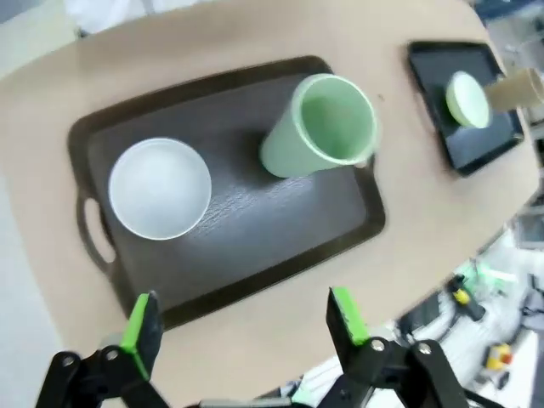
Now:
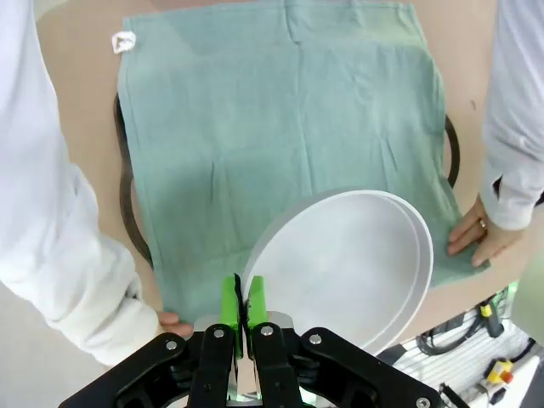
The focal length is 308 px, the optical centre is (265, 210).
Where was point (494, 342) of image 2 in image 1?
[483, 331]
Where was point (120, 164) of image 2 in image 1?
[76, 192]
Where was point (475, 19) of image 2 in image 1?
[373, 25]
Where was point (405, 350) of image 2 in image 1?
hidden
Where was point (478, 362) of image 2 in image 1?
[472, 353]
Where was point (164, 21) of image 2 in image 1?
[104, 71]
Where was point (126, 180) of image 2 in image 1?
[81, 201]
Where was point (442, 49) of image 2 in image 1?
[344, 56]
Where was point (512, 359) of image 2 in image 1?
[507, 342]
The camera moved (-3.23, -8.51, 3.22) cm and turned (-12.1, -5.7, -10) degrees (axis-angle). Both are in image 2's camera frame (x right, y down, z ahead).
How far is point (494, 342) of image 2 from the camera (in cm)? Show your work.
In image 1: (483, 331)
Lens distortion: too large to triangulate
Depth ~ 71.8 cm
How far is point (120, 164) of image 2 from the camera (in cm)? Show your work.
In image 1: (76, 192)
Lens distortion: too large to triangulate
Depth ~ 32.3 cm
